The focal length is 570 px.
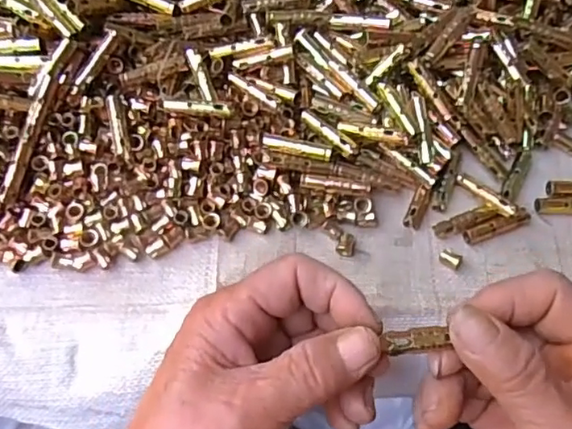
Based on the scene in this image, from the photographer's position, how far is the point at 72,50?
1.100 feet

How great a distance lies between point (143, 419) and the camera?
0.709ft

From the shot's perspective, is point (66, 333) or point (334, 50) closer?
point (66, 333)

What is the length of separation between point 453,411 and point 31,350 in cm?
20.6

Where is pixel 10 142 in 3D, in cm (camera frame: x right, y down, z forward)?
(-15.5, -4.1, 32.4)

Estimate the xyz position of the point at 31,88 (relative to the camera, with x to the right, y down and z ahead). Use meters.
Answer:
(-0.149, -0.074, 0.334)

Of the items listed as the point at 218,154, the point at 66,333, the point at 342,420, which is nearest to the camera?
the point at 342,420

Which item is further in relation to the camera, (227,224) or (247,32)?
(247,32)

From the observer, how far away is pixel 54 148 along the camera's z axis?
0.325m

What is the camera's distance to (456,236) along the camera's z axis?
1.052 feet

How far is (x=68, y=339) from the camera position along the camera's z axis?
300 mm

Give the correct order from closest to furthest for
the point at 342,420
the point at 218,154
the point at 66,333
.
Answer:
the point at 342,420 → the point at 66,333 → the point at 218,154

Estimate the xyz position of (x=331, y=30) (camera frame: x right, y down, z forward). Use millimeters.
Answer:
(28, -115, 349)

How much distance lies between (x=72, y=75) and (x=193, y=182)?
10.0 centimetres

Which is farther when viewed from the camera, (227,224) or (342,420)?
(227,224)

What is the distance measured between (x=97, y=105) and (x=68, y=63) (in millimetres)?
30

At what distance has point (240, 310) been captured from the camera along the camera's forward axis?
0.743ft

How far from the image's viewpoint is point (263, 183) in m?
0.322

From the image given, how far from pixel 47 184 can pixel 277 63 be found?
14.7cm

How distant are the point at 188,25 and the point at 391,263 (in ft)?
0.625

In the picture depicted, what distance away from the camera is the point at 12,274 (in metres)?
0.310

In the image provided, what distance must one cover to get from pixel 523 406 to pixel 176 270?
0.617 ft

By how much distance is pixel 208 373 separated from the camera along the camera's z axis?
21.6 cm
